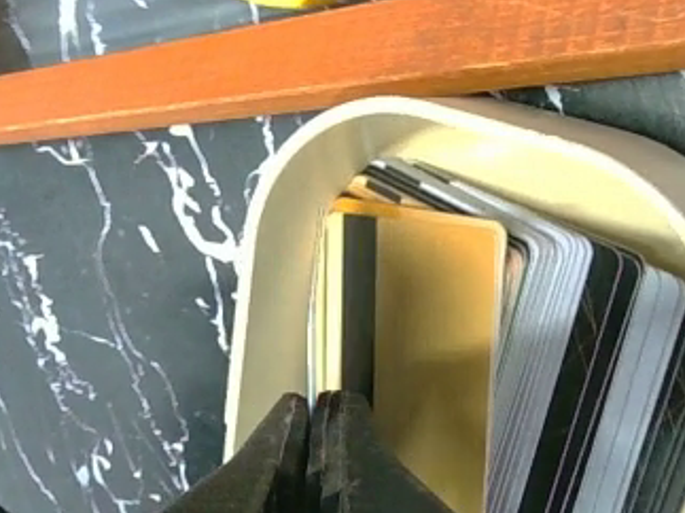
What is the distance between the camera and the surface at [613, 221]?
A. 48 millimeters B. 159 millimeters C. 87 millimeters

B. 159 millimeters

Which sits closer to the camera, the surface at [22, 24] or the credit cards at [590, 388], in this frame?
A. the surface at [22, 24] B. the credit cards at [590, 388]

B. the credit cards at [590, 388]

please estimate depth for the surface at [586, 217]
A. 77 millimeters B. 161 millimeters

B. 161 millimeters

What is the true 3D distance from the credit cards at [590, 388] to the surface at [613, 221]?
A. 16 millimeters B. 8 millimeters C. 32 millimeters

C. 32 millimeters

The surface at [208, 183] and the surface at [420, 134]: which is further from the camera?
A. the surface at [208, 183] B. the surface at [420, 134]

A. the surface at [208, 183]

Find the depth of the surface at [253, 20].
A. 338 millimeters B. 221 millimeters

B. 221 millimeters

